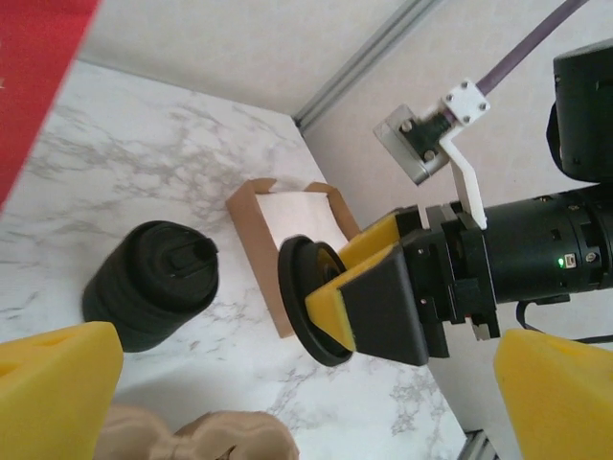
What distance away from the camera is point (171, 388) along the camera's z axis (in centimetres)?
34.5

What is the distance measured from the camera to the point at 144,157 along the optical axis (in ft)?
1.54

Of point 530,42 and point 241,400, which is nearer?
point 530,42

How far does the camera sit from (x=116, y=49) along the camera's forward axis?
20.37 inches

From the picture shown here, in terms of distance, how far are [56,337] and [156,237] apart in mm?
232

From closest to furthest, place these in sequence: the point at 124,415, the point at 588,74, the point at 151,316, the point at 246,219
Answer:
the point at 588,74
the point at 124,415
the point at 151,316
the point at 246,219

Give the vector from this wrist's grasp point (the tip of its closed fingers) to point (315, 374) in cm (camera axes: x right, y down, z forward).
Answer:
(1.2, 15.6, 38.0)

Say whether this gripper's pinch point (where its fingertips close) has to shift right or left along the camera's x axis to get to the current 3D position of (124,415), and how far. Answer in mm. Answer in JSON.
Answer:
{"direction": "left", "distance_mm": 118}

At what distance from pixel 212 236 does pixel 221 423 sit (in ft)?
0.81

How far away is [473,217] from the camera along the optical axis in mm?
195

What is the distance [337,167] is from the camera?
0.84 m

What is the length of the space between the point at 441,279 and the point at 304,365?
0.33m

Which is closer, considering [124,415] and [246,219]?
[124,415]

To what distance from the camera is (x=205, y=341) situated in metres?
0.39

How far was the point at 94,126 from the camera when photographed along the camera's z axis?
0.44 metres

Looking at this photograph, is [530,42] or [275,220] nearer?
[530,42]

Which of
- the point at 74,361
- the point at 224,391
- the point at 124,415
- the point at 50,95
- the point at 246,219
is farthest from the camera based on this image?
the point at 246,219

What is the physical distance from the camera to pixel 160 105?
541mm

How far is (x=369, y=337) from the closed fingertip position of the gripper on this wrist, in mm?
103

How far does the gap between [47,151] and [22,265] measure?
0.13m

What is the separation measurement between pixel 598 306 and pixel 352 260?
510 millimetres

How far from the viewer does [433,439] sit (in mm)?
568

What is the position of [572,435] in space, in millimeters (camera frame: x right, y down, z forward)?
(50, 38, 69)

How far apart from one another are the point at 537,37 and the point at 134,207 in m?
0.40

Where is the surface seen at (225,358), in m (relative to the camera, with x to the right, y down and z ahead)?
(-0.085, 0.140, 0.400)

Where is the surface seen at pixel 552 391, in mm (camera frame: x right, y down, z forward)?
(49, 33, 74)

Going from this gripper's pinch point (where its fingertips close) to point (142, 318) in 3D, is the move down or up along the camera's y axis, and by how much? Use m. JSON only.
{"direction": "down", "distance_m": 0.040}
